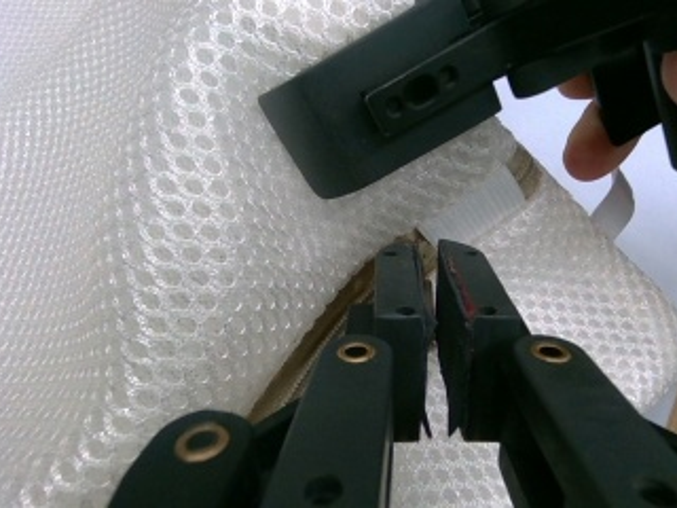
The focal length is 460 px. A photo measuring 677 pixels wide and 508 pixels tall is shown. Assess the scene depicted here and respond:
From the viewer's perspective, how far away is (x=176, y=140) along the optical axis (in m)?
0.10

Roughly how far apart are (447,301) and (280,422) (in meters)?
0.04

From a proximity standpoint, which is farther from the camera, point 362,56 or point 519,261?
point 519,261

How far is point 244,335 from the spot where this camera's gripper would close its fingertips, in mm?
45

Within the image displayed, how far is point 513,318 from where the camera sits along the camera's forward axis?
0.07 m

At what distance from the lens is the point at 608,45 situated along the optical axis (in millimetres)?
70

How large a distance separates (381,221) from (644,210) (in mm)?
201

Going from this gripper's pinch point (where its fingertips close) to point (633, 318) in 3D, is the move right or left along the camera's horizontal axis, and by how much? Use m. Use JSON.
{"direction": "right", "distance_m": 0.065}

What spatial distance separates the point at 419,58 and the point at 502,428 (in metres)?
0.06

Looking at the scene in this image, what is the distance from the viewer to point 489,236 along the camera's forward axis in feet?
0.43

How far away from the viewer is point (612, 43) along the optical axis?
69 mm

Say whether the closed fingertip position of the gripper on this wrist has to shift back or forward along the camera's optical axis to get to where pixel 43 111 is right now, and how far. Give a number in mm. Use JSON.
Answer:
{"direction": "forward", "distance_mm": 95}

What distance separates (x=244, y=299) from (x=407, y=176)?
1.95 inches

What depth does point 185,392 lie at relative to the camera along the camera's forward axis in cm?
10.6

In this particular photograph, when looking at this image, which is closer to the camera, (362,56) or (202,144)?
(362,56)

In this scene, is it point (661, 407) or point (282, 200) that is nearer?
point (282, 200)

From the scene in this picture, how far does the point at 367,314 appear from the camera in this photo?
0.288 ft

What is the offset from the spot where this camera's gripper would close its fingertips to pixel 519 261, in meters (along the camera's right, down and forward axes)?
(0.032, -0.005, 0.016)

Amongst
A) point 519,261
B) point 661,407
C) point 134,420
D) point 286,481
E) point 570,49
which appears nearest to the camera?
point 286,481

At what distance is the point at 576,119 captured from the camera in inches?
10.75

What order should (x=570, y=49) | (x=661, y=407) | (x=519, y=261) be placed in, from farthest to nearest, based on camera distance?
(x=661, y=407), (x=519, y=261), (x=570, y=49)

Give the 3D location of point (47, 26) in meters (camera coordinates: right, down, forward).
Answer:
(-0.139, -0.110, 0.234)

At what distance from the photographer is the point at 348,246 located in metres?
0.12

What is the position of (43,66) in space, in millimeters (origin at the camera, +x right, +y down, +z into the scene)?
(-133, -85, 219)

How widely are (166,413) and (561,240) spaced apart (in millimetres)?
114

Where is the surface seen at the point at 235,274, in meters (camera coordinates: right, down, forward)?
(-0.024, 0.005, 0.112)

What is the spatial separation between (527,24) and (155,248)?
0.287ft
